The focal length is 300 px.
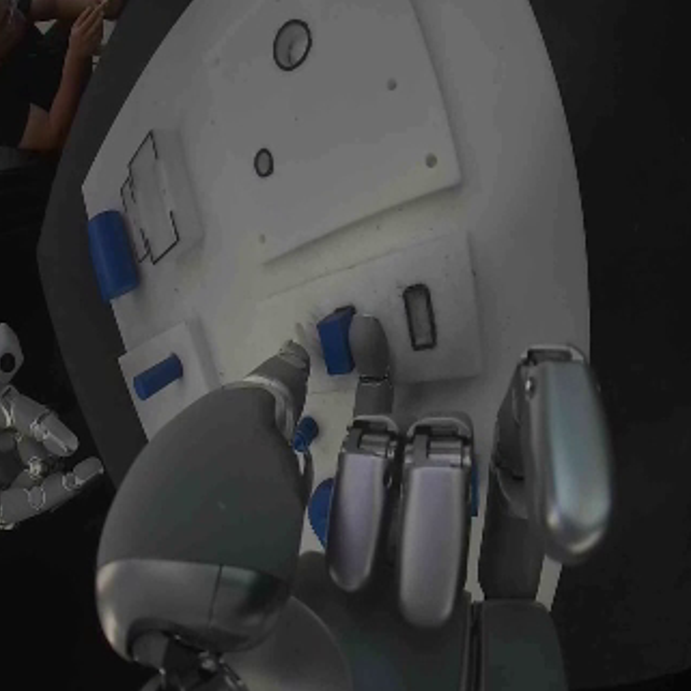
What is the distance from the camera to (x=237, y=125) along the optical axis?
139 millimetres

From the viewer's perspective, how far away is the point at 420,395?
0.149m

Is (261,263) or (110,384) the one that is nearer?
(261,263)

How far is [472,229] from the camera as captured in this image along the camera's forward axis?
0.119m

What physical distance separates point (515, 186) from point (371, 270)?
7.1 cm

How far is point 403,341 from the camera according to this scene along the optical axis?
0.447 feet

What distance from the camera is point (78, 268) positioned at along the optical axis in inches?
11.46

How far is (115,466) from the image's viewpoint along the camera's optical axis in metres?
0.427

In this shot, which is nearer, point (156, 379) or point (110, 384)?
point (156, 379)

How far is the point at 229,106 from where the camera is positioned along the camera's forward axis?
137 millimetres

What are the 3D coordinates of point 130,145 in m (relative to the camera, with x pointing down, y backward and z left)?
(-0.143, -0.186, 0.176)

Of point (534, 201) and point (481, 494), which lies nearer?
point (534, 201)

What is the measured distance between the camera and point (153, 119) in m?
0.170

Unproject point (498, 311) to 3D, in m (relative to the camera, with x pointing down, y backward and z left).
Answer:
(-0.014, -0.123, -0.069)

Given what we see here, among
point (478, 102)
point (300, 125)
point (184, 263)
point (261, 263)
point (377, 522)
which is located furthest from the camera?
point (184, 263)

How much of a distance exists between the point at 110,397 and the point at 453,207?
466mm

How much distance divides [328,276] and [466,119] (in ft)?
0.283

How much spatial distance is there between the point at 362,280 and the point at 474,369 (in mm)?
61

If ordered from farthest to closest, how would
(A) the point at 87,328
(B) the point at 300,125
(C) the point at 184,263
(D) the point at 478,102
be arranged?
(A) the point at 87,328
(C) the point at 184,263
(B) the point at 300,125
(D) the point at 478,102

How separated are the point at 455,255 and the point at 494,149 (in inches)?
1.62

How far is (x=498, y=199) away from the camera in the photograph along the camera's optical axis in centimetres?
11.1

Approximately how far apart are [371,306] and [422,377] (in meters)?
0.036

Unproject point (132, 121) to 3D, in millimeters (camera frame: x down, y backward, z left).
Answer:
(-157, -179, 171)
